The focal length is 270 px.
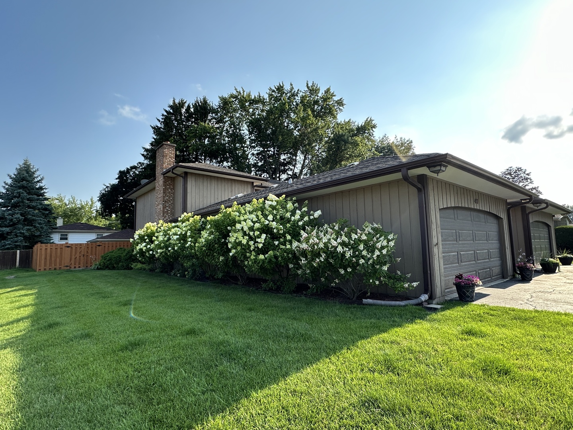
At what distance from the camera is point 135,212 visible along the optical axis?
18109mm

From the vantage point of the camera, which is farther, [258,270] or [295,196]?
[295,196]

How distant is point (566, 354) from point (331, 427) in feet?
8.79

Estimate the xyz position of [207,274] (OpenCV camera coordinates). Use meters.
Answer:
(-2.55, 1.91, 8.59)

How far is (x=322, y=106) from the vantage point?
26.2 m

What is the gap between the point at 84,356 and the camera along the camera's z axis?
110 inches

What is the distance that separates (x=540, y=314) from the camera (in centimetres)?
398

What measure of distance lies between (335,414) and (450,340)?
1.99 m

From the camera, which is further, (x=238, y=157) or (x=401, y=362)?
(x=238, y=157)

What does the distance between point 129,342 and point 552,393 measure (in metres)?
3.99

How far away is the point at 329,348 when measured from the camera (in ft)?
9.23

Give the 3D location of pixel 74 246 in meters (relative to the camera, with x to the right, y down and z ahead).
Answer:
(-10.83, 1.60, 13.59)

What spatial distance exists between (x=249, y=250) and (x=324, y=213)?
2.15 meters

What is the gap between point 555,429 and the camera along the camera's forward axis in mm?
1603

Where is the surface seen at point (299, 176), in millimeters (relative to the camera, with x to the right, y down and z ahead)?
(1285, -3776, 26438)

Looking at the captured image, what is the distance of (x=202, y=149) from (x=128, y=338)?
76.8 ft

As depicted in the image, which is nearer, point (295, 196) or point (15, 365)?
point (15, 365)

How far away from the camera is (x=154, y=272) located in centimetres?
1080

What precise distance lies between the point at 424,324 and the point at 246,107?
25.7 metres

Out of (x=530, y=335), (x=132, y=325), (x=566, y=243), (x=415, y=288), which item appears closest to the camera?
(x=530, y=335)

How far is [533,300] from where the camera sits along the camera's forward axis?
502 cm

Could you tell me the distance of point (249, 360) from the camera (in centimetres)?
260

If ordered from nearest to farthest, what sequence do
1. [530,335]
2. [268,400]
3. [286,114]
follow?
[268,400] < [530,335] < [286,114]
